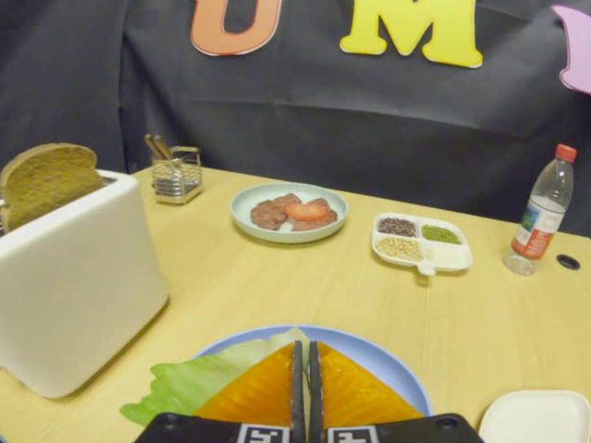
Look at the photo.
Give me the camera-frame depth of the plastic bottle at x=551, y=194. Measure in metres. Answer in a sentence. The depth of the plastic bottle at x=551, y=194 is 0.343 m.
